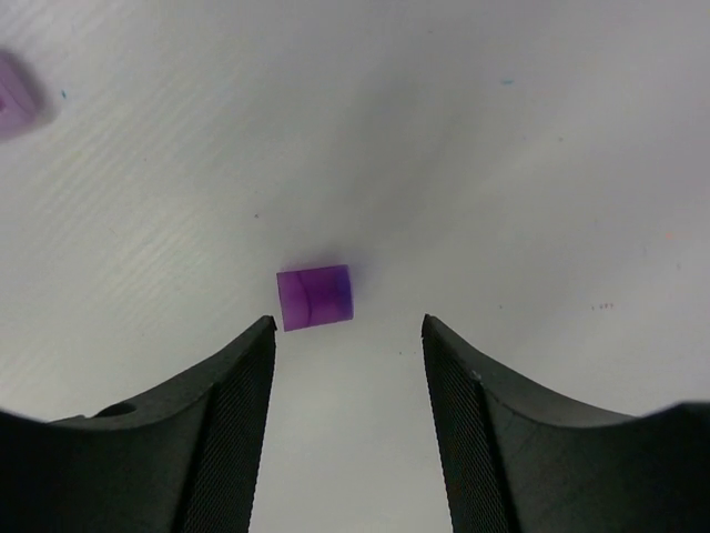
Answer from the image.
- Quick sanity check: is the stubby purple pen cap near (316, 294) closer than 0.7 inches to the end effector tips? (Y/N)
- N
